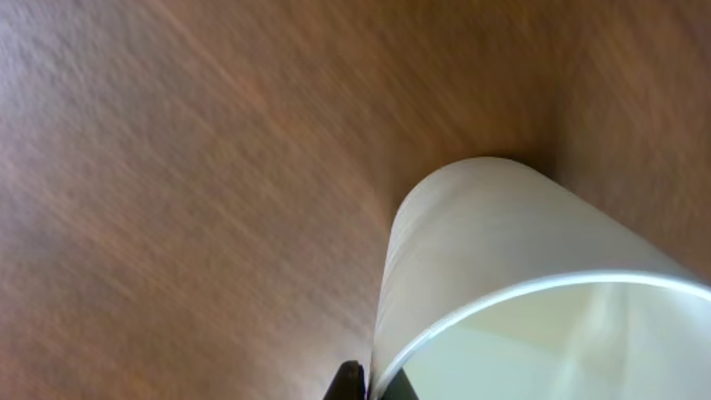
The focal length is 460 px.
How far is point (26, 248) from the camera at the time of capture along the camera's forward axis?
0.168 meters

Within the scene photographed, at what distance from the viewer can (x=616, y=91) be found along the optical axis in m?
0.139

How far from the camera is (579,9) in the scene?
0.131m

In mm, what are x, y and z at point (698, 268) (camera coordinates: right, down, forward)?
(123, 24, 158)

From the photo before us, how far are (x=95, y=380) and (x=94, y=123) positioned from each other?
0.108 metres

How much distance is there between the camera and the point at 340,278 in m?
0.167

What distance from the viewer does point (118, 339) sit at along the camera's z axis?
0.593 feet

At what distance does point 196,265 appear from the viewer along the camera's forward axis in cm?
16.7

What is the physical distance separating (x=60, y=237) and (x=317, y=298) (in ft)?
0.305

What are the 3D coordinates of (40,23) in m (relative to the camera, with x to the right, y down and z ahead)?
(-0.092, -0.051, 0.140)

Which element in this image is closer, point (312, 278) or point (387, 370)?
point (387, 370)

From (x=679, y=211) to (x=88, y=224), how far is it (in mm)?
203

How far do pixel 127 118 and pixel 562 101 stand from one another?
0.136 metres

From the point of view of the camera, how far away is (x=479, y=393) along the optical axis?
13.3cm

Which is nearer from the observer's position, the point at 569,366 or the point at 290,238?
the point at 569,366

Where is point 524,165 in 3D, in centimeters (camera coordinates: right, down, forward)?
(5.4, -1.1, 14.5)

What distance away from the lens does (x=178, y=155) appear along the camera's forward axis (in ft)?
0.500

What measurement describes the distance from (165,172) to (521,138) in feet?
0.380

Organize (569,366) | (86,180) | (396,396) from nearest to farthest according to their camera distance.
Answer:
(396,396), (569,366), (86,180)

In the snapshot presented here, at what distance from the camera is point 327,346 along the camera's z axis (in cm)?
17.8

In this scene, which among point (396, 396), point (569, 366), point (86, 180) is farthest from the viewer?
point (86, 180)

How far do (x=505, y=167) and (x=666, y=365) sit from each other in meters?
0.068

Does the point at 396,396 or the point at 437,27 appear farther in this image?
the point at 437,27
